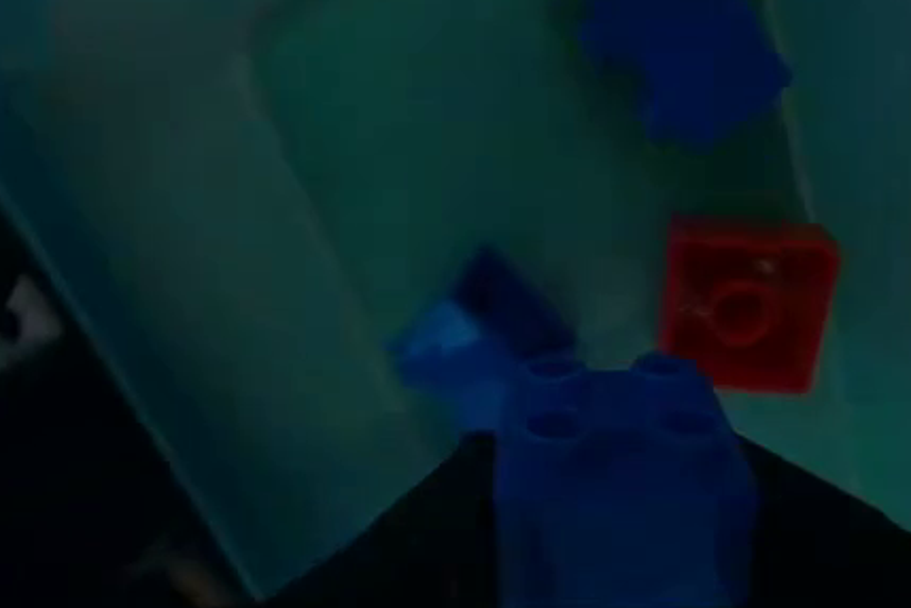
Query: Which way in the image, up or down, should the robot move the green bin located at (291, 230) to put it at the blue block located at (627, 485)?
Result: Down
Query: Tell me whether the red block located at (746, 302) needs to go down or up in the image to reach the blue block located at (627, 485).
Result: Down
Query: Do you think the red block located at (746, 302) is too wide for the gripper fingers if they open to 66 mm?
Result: No
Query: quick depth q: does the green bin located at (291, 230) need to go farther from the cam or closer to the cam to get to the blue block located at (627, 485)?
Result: Closer
